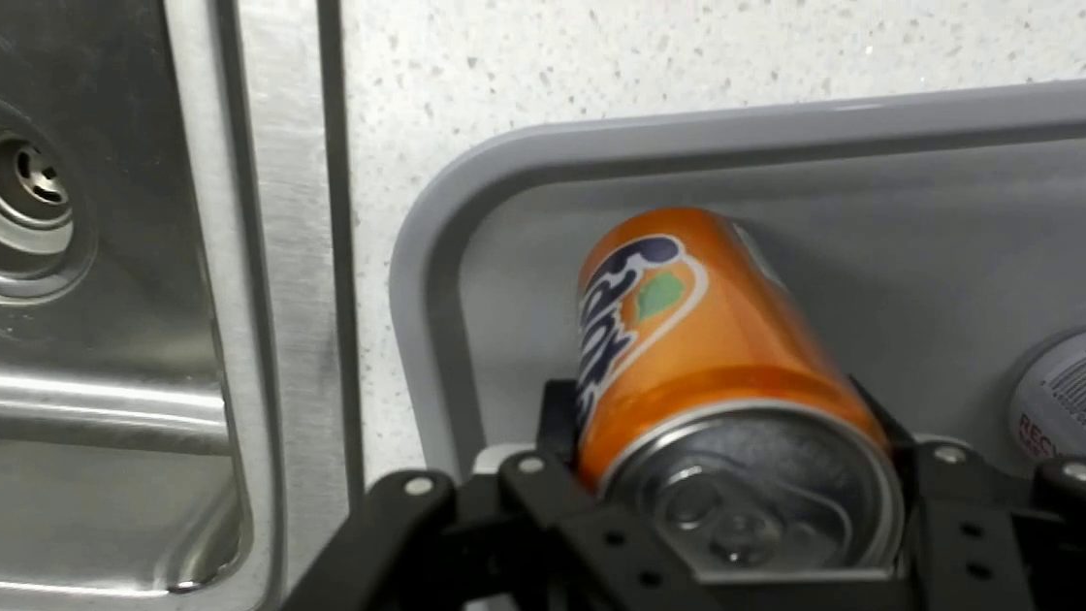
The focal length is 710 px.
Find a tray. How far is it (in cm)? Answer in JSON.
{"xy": [961, 214], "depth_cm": 22.6}
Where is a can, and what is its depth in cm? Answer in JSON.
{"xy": [732, 439], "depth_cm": 12.5}
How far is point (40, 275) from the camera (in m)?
0.39
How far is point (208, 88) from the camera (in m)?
0.21
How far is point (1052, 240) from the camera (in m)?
0.23
